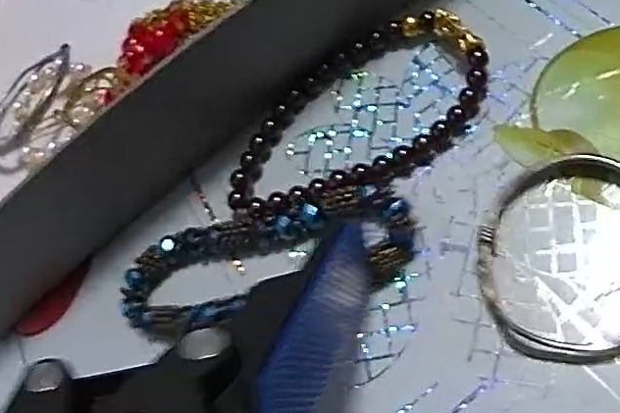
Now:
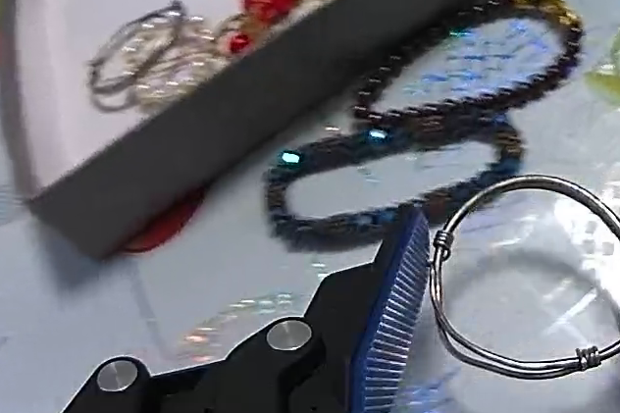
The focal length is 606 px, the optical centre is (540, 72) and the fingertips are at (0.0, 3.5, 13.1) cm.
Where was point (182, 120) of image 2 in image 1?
[51, 188]
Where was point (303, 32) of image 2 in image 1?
[168, 80]
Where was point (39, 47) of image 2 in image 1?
out of view
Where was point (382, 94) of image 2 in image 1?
[265, 156]
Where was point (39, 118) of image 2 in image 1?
out of view
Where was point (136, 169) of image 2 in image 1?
[17, 242]
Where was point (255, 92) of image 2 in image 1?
[126, 153]
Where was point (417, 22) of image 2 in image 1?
[306, 59]
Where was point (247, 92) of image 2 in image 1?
[117, 153]
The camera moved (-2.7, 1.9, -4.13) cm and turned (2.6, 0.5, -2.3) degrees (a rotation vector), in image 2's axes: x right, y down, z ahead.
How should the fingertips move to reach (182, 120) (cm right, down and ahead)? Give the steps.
In image 1: (51, 188)
Lens distortion: too large to triangulate
Depth by eye ≈ 14.5 cm
Right of the camera ≈ -9.8 cm
Down from the camera ≈ 1.3 cm
From the fingertips = (right, down, depth) - fingertips = (-9.8, 1.3, 14.5) - (0.0, 3.5, 13.1) = (-9.8, -2.2, 1.4) cm
Is that point where the fingertips would close? no
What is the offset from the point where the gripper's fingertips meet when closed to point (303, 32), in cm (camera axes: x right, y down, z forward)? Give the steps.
In image 1: (168, 80)
Lens distortion: too large to triangulate
Depth by eye ≈ 16.0 cm
Right of the camera ≈ -6.6 cm
Down from the camera ≈ -1.1 cm
From the fingertips = (right, down, depth) - fingertips = (-6.6, -1.1, 16.0) - (0.0, 3.5, 13.1) = (-6.6, -4.6, 2.9) cm
Is that point where the fingertips would close? no
